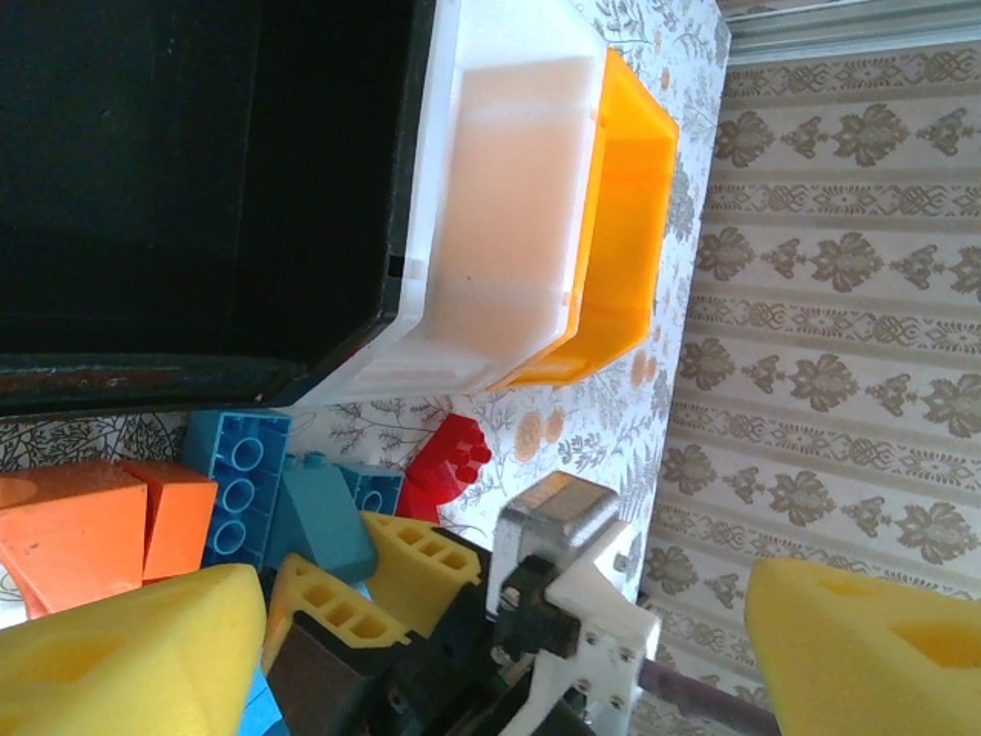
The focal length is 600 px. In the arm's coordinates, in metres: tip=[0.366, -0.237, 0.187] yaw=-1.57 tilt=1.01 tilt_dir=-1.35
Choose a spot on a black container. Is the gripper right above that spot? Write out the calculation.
Black container: at (200, 169)
Spot straight below the gripper: (95, 427)
Gap right in the picture: about 0.058 m
Gap up in the picture: about 0.073 m
Picture right, in the arm's axes = (cos(yaw), sin(yaw)) = (cos(-1.57), sin(-1.57)) = (0.001, -1.000)
Picture up, in the arm's axes = (-sin(yaw), cos(yaw)) = (1.000, 0.001)
Move = gap right * picture right + gap up * picture up = 0.058 * (0.001, -1.000) + 0.073 * (1.000, 0.001) = (0.073, -0.058) m
New position = tip + move = (0.366, -0.237) + (0.073, -0.058) = (0.439, -0.295) m
Distance to move = sqrt(0.073^2 + (-0.058)^2) = 0.093 m
Lined up (within 0.02 m)? 0.093 >= 0.02, so no
